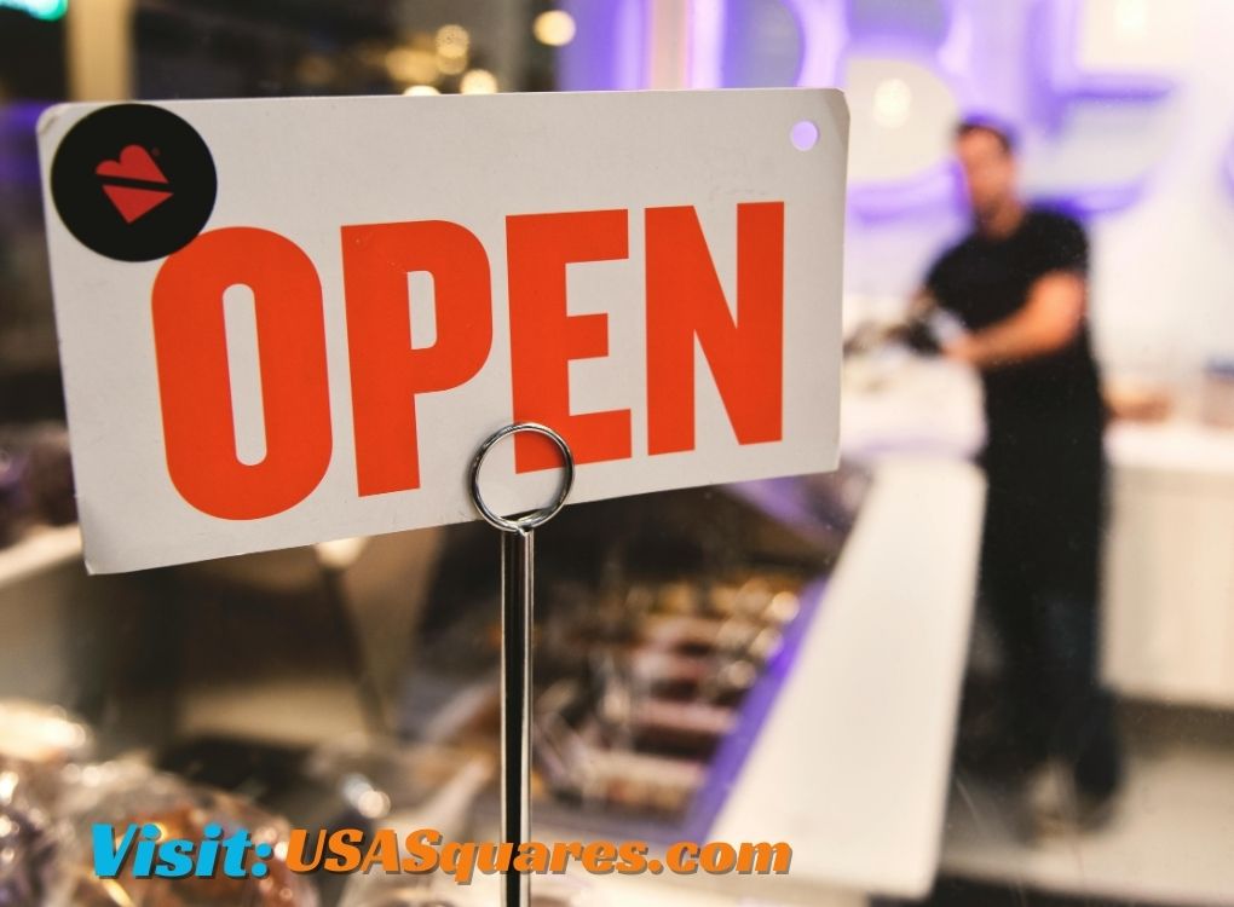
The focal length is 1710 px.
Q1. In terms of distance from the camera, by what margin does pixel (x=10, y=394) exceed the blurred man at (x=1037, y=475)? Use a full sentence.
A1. The distance from the camera to pixel (x=10, y=394) minus the distance to the blurred man at (x=1037, y=475) comes out to 1.45 m.

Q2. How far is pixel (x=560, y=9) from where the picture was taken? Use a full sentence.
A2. From where the picture was taken, pixel (x=560, y=9) is about 4.26 m away.

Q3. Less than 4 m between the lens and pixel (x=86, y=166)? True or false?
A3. True

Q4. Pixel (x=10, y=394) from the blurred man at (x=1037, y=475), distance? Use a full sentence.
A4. The actual distance between pixel (x=10, y=394) and the blurred man at (x=1037, y=475) is close to 3.38 m.

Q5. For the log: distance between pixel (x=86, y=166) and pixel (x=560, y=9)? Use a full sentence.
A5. Taking depth into account, pixel (x=86, y=166) and pixel (x=560, y=9) are 1.61 m apart.

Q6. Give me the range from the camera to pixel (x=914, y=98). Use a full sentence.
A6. Pixel (x=914, y=98) is at a depth of 4.09 m.

